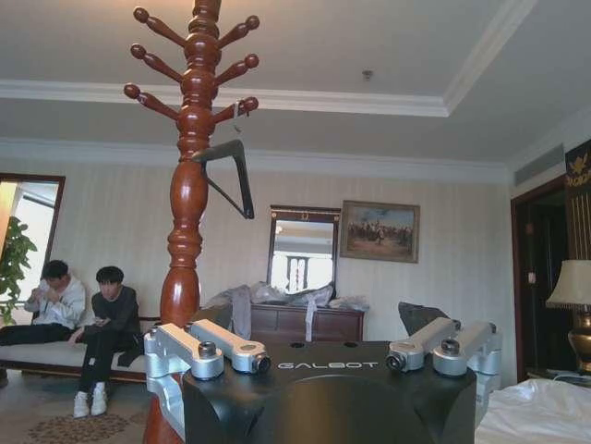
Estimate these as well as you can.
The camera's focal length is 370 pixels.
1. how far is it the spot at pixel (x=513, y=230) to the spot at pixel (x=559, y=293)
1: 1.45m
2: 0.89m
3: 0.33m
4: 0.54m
1: 1.45m
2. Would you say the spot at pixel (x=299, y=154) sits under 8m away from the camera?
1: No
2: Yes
2: Yes
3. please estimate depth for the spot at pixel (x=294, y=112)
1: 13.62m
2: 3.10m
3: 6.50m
2: 3.10m
